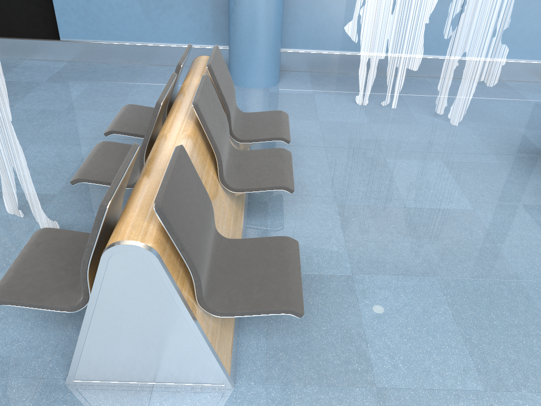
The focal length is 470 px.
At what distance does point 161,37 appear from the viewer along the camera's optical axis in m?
5.62

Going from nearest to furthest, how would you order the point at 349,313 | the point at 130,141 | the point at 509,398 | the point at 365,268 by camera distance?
the point at 509,398 < the point at 349,313 < the point at 365,268 < the point at 130,141

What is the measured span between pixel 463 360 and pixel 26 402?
196cm

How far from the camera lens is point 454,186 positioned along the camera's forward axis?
142 inches

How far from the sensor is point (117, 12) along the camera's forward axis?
215 inches

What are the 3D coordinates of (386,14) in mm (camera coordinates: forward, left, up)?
(4446, -1106, 1787)

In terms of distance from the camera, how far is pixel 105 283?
1711 mm

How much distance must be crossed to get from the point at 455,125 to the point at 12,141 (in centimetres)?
384

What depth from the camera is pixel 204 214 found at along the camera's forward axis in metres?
2.04

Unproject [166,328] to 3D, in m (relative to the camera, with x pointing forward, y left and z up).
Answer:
(1.85, 0.41, -0.49)

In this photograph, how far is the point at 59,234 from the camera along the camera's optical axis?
2255 millimetres

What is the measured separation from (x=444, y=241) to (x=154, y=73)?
156 inches

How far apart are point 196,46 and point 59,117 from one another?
2.00 metres

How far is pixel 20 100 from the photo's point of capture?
15.3ft

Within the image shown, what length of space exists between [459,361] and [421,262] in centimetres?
72

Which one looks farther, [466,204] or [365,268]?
[466,204]

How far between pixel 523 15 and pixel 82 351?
587 centimetres

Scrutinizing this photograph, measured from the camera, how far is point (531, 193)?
11.7ft

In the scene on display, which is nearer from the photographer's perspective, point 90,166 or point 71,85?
point 90,166

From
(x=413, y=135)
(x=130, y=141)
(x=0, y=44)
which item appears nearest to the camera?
(x=130, y=141)

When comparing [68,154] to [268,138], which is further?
[68,154]

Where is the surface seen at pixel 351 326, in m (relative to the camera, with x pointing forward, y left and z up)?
(2.38, -0.41, -0.63)

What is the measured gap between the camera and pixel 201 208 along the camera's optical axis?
2025mm
